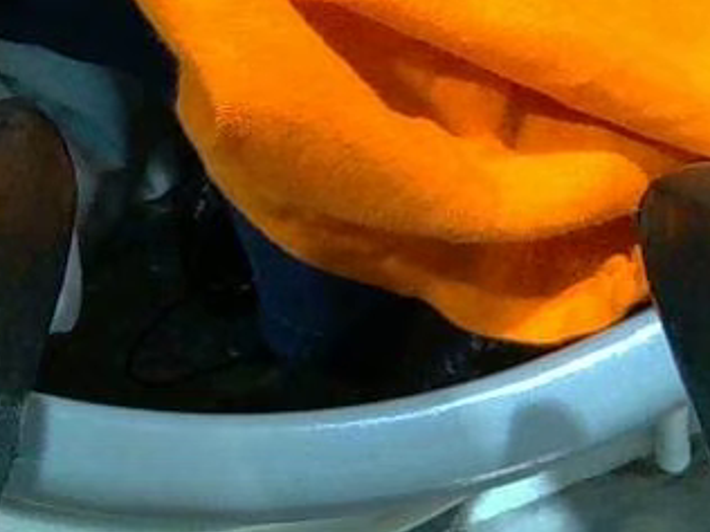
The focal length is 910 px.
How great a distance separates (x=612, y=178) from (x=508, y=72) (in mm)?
24

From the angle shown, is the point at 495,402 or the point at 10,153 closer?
the point at 10,153

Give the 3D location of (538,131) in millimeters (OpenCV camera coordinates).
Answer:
(28, -21, 142)

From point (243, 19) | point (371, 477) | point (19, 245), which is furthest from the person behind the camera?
point (371, 477)

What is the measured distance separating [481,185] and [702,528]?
62.6cm

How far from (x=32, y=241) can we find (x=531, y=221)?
0.07 metres

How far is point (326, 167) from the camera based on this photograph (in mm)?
120

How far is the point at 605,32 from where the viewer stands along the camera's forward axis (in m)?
0.14

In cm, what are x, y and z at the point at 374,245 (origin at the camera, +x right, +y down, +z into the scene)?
(0.3, -0.3, 14.7)

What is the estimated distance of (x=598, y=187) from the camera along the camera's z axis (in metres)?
0.14

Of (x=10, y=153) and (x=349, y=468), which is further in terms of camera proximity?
(x=349, y=468)

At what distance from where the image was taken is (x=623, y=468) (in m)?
0.69

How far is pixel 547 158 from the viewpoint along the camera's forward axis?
142 millimetres

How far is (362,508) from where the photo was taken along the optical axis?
13.7 centimetres

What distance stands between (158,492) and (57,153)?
0.05m

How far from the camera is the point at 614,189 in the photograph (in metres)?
0.14

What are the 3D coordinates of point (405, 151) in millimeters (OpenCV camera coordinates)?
(7, -16, 126)

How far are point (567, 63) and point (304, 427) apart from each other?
6.4 cm

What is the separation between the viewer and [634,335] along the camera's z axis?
0.15 metres

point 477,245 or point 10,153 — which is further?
point 477,245

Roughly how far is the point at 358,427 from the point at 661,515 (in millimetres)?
612

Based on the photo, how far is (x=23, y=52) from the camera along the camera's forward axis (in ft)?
0.58

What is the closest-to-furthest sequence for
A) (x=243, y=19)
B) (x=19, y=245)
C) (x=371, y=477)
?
1. (x=19, y=245)
2. (x=243, y=19)
3. (x=371, y=477)
